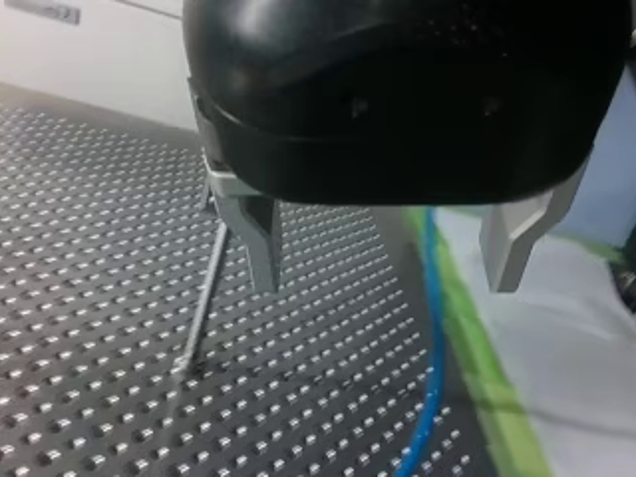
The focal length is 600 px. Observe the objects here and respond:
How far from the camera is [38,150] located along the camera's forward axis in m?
0.554

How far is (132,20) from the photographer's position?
1.079 m

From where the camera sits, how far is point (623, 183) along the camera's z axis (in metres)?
0.979

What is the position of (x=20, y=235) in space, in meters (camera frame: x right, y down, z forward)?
(-0.208, -0.002, 0.432)

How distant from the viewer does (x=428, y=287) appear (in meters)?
0.554

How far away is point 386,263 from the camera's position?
22.47 inches

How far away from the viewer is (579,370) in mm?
515

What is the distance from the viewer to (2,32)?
1059mm

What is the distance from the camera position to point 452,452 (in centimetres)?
37.1

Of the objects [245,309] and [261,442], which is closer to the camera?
[261,442]

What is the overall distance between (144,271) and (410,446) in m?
0.221

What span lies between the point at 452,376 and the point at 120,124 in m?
0.444

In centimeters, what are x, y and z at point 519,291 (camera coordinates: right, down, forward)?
(20.8, 5.4, 61.6)

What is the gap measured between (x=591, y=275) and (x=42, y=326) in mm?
625

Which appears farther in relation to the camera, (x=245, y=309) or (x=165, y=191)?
(x=165, y=191)

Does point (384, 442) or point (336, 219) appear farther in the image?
point (336, 219)

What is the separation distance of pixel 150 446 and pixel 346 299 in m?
0.221
